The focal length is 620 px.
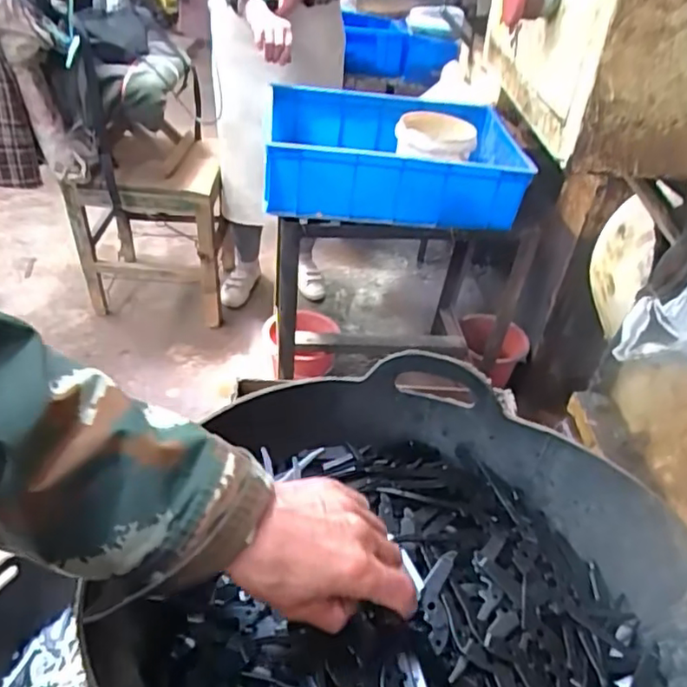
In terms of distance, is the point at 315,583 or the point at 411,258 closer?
the point at 315,583

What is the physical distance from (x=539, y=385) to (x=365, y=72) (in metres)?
1.149

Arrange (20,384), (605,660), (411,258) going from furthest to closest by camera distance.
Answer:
(411,258)
(605,660)
(20,384)

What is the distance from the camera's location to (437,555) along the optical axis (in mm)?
508

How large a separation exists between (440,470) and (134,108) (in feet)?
4.942

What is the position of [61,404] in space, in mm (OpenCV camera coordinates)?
(-151, 33, 330)

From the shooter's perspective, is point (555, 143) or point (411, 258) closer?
point (555, 143)

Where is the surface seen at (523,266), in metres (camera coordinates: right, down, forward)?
(0.398, -0.170, 1.367)

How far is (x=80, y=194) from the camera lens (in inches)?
72.89

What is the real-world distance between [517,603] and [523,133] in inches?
54.02

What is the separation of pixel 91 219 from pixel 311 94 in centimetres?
104.0

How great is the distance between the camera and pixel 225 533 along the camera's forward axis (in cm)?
35.9

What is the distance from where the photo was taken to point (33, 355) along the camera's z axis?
0.337 m

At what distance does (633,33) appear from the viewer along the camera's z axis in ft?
1.133

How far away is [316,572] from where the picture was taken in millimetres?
378

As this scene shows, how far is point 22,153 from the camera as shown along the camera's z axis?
172.1 centimetres

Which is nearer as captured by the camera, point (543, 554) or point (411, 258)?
point (543, 554)

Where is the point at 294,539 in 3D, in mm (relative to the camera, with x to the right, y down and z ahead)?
(-30, 120, 379)

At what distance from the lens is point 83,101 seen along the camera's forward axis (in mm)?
1710

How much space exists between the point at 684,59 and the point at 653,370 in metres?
0.410

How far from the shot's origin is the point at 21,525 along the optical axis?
1.143 feet

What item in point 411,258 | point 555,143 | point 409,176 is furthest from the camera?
point 411,258

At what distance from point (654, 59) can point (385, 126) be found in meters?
1.153
